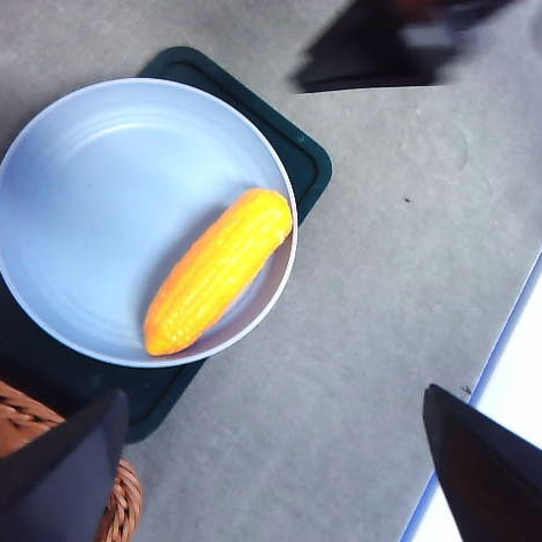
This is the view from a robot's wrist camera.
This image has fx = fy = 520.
1. From the wrist camera, does the corn at pixel x=229, y=255 show up left or right of the gripper?
left
2. How far forward must the end effector still travel before its fingertips draw even with the light-blue plate at pixel x=116, y=177?
roughly 0.280 metres
3. In gripper-forward terms, how far away is the corn at pixel x=229, y=255 from the tips?
roughly 0.228 metres
